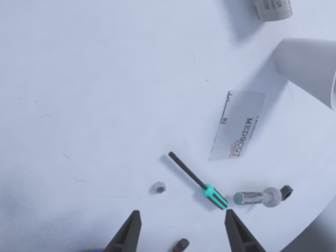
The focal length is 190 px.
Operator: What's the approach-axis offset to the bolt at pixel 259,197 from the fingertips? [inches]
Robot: 5.6 inches.
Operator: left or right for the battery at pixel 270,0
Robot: Right.
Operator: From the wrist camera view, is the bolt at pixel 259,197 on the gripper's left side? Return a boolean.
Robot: False
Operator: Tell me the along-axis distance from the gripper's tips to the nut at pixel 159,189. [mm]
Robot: 94 millimeters.
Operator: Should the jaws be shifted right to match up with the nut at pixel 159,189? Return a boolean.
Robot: False
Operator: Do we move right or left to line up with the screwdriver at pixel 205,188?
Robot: Right.
